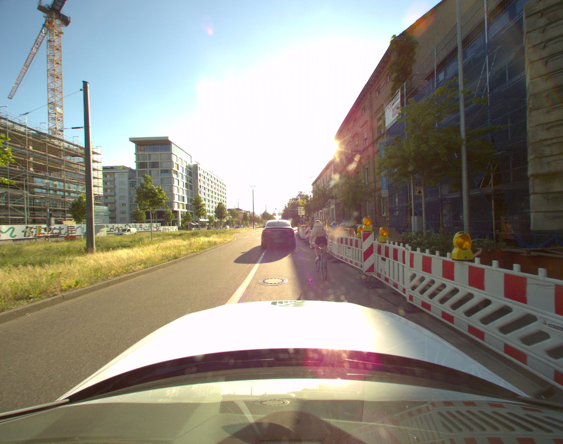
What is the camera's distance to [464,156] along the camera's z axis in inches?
298

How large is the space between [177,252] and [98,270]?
3.40 m

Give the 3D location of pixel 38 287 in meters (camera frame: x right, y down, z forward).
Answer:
(-5.26, 1.40, 4.49)

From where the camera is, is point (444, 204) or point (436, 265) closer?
point (436, 265)

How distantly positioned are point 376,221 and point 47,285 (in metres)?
22.0

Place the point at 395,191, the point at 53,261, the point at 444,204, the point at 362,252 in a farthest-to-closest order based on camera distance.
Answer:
1. the point at 395,191
2. the point at 444,204
3. the point at 53,261
4. the point at 362,252

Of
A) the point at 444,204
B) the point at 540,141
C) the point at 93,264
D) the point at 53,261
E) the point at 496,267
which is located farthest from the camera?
the point at 444,204

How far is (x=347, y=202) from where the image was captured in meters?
17.3

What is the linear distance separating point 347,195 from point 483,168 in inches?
349

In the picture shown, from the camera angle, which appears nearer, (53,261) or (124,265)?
(124,265)

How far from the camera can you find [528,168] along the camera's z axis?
145 inches

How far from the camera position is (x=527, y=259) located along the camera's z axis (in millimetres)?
3690

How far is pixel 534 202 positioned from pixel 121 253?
1405cm

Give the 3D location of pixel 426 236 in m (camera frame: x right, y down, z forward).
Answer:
(5.72, 0.65, 8.55)

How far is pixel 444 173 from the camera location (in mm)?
7914

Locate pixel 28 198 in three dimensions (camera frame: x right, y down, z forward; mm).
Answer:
(-44716, -3927, 36661)

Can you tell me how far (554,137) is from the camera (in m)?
3.50

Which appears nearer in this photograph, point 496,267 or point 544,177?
point 496,267

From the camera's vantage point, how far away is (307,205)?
39.0m

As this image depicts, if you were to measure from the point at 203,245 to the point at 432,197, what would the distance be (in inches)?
527

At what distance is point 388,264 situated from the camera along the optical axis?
181 inches

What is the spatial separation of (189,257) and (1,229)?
132ft

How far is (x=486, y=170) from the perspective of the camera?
7891 mm
